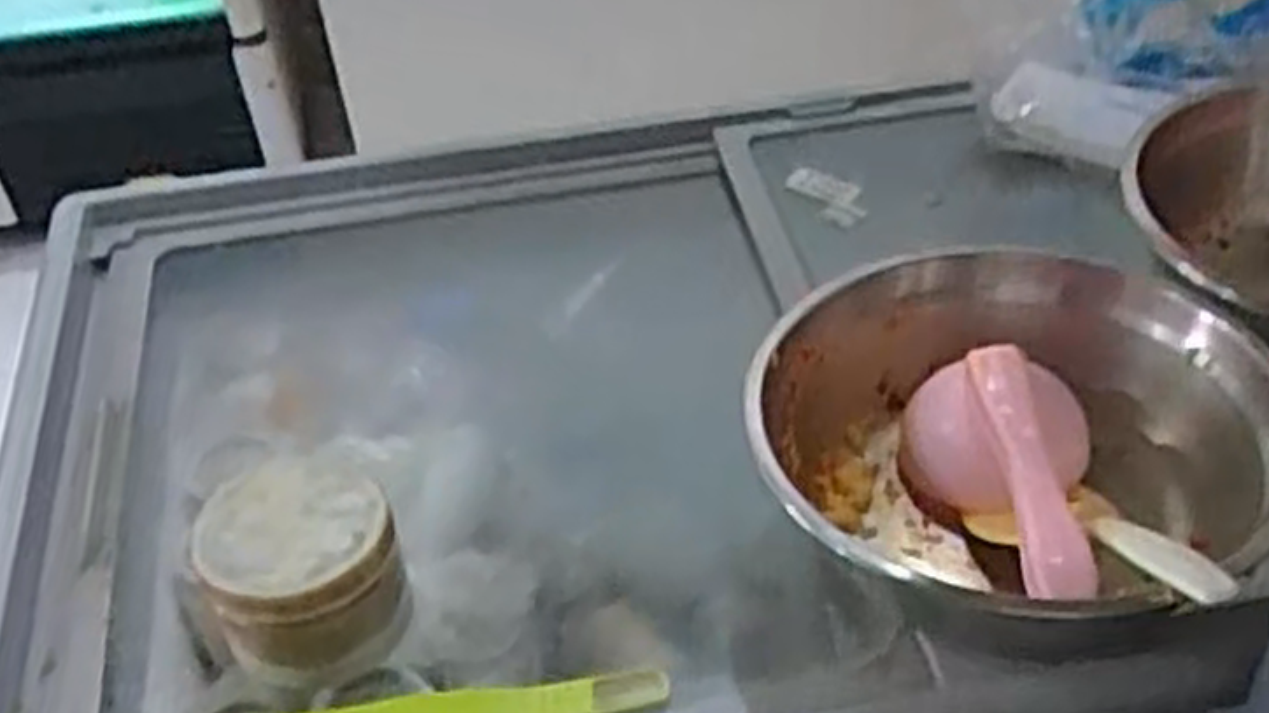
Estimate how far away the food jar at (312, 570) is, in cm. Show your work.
Endpoints: (299, 452), (299, 689)
True span: about 11.0 cm
Span in pixels = 689 - 452 = 237 px
Focal length: about 1370 px
Distance from the camera = focal length * true span / span in pixels = 1370 * 11.0 / 237 = 63.6 cm
